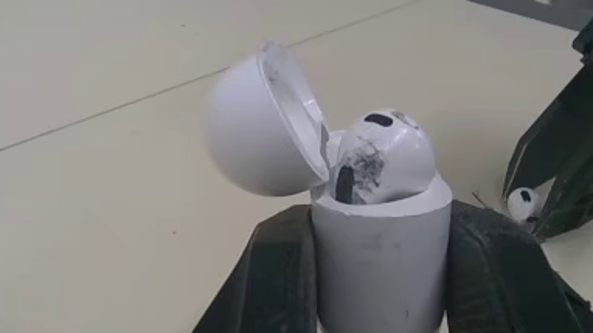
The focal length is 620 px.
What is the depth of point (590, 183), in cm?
23.2
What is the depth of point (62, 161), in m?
0.28
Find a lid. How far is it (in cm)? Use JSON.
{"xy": [264, 127], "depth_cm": 8.1}
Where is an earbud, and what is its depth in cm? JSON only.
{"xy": [385, 161], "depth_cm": 8.0}
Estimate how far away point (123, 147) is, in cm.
29.5
